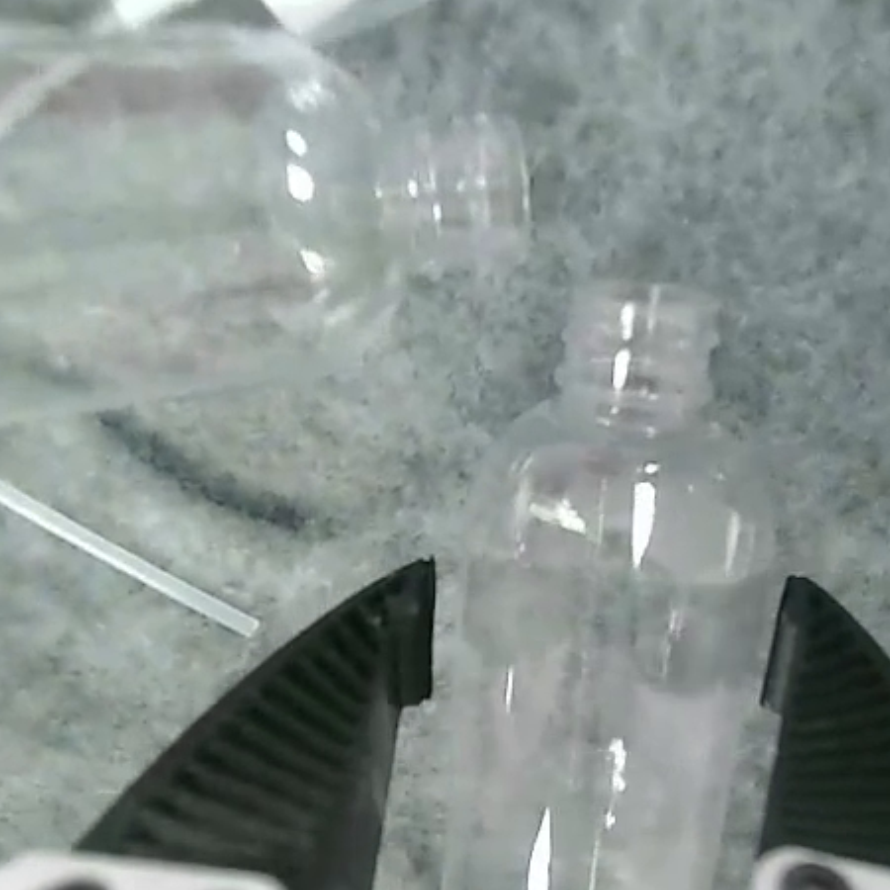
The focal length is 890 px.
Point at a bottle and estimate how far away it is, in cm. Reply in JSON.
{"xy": [194, 214], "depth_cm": 12.8}
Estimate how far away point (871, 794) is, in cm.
9.2
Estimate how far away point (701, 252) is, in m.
0.13
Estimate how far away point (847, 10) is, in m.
0.12
